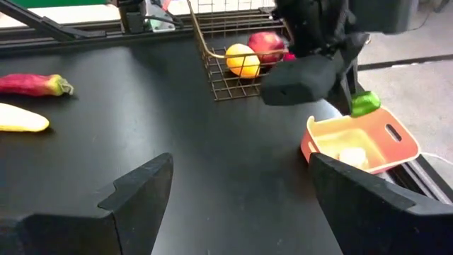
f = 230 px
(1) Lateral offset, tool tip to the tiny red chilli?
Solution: Roughly 32.4 centimetres left.
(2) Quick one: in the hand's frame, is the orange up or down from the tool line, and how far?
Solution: 0.6 centimetres up.
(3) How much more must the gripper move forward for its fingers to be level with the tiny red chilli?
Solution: I'd say 27.8 centimetres.
